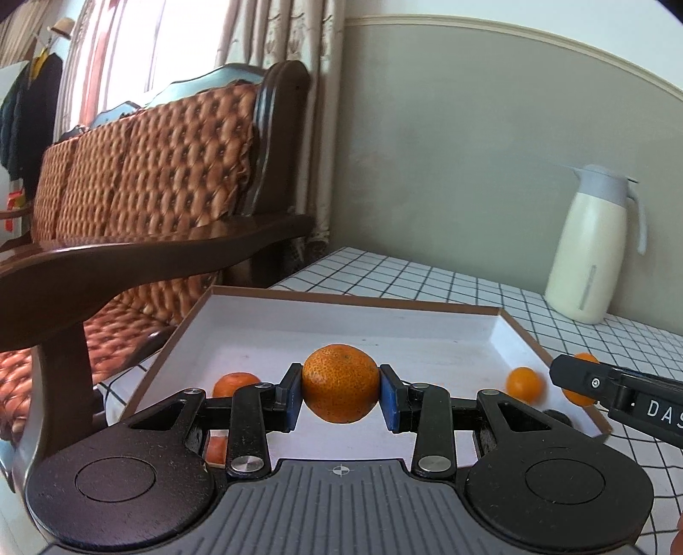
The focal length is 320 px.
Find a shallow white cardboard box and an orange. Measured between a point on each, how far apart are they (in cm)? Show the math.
Shallow white cardboard box: at (463, 349), depth: about 33.6 cm
Orange: at (340, 378), depth: about 12.4 cm
Offset in the image plane: about 14.0 cm
Depth offset = 33.6 - 12.4 = 21.2 cm
Straight-line distance = sqrt(offset in the image plane^2 + depth offset^2) = sqrt(14.0^2 + 21.2^2) = 25.4 cm
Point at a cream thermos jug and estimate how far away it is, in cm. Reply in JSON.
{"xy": [589, 255], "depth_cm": 40.6}
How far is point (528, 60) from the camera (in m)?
0.435
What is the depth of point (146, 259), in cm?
29.7
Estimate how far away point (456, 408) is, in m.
0.090
